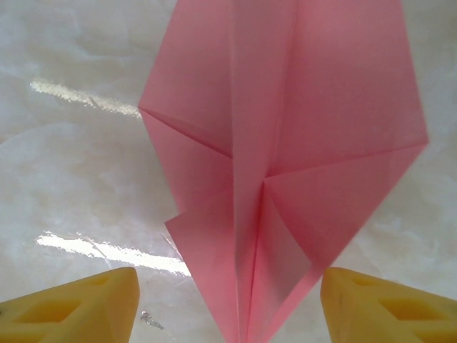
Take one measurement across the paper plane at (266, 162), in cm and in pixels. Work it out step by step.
Real span ≈ 11.0 cm
Endpoints: (168, 182), (425, 130)
Span in the image = √((425 − 168)² + (182 − 130)²) = 262 px
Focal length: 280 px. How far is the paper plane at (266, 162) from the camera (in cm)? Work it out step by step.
Distance = focal length × real span ÷ span in the image = 280 × 11.0 ÷ 262 = 11.8 cm
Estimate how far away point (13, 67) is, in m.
0.109
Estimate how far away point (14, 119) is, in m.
0.113
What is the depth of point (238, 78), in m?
0.113
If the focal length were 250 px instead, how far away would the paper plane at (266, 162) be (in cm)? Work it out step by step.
Distance = focal length × real span ÷ span in the image = 250 × 11.0 ÷ 262 = 10.5 cm
